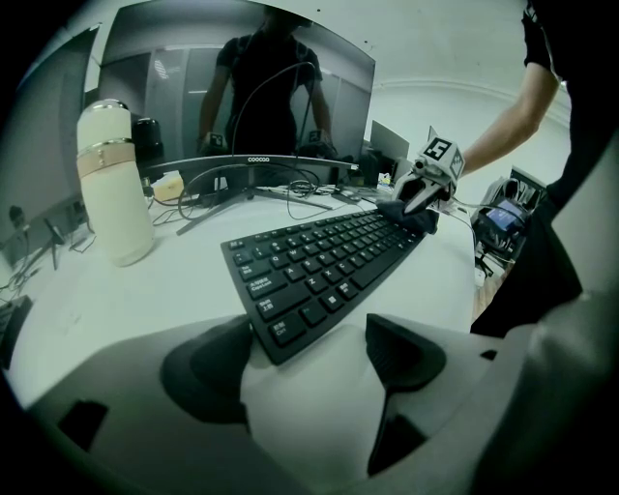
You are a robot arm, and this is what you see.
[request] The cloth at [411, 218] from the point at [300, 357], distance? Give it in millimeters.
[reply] My estimate is 308 millimeters.
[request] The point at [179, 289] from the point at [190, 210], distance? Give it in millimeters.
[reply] My estimate is 258 millimeters.
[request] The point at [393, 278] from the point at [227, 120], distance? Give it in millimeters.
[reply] My estimate is 369 millimeters.
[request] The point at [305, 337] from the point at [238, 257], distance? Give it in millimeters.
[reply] My estimate is 78 millimeters.
